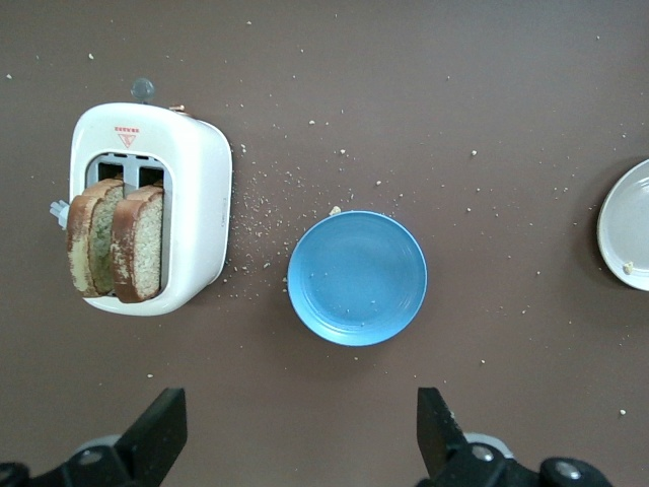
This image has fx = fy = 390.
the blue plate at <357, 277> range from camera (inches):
22
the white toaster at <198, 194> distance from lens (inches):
16
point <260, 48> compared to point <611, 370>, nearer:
point <260, 48>
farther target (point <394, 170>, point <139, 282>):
point <394, 170>
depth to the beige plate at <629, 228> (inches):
22
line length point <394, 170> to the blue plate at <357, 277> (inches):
6
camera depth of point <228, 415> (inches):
24
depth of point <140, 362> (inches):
23
